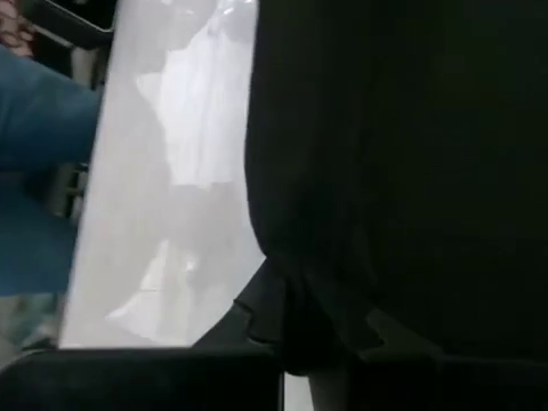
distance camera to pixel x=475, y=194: 4.5 inches
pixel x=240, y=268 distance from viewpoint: 5.7 inches
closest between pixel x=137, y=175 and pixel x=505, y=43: pixel x=505, y=43
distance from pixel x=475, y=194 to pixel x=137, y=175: 5.9 inches
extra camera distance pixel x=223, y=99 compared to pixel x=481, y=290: 2.2 inches
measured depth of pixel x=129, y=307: 6.9 inches
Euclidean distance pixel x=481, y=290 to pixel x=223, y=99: 4.8 inches
